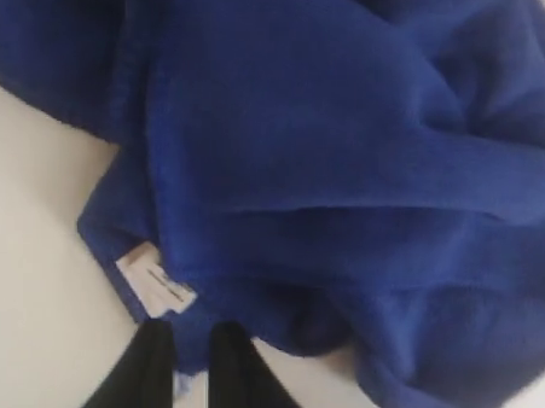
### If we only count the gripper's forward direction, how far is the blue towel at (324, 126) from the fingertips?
5.7 cm

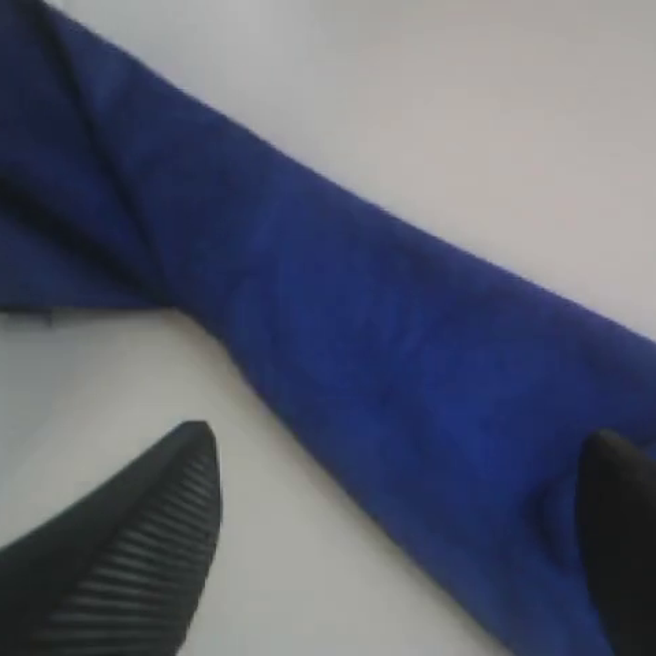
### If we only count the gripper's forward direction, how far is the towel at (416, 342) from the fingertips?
19.9 cm

